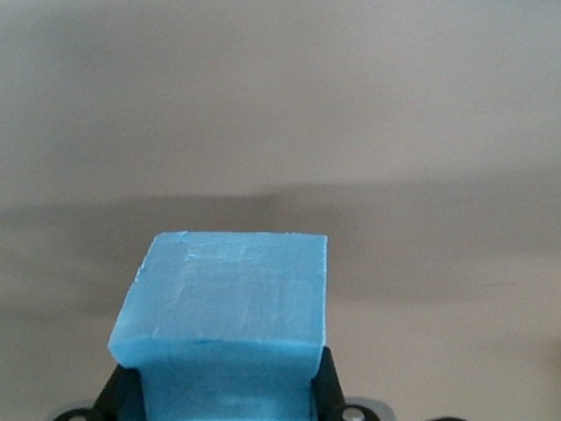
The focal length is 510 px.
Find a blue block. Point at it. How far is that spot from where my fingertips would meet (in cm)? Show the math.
Where the fingertips would meet: pixel (228, 371), depth ≈ 16.4 cm
Blue block: pixel (222, 321), depth ≈ 14.0 cm
Forward = object depth − fingertip depth = 14.0 − 16.4 = -2.4 cm
Right of the fingertips ≈ 0.0 cm
Down from the fingertips ≈ -2.3 cm
Distance = √(forward² + right² + down²) = √((-2.4)² + 0.0² + (-2.3)²) = 3.3 cm
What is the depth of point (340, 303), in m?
0.254
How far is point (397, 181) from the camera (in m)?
0.223
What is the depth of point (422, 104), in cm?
20.8
